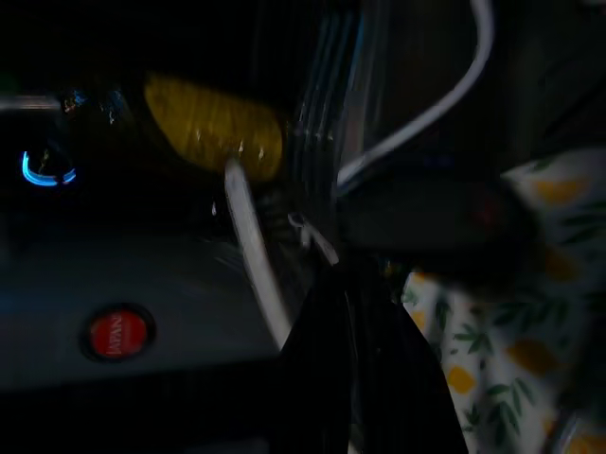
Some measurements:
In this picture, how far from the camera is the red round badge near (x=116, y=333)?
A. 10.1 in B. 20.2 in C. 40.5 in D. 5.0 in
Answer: A
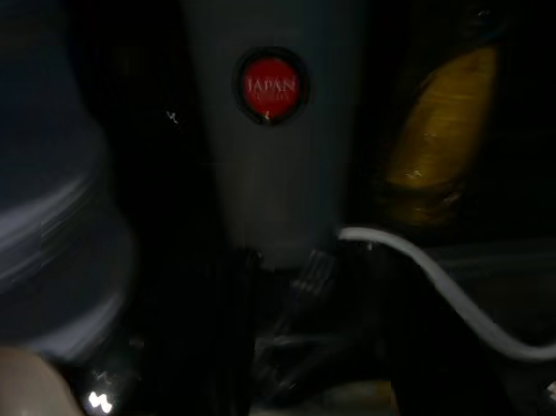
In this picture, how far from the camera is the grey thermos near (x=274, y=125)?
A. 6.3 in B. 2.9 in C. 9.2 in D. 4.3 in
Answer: C
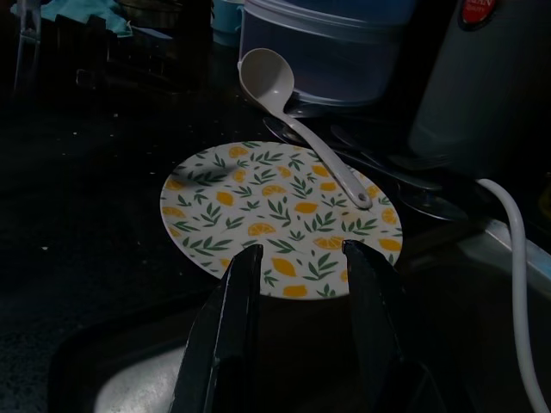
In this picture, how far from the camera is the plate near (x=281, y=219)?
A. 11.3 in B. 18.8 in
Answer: A
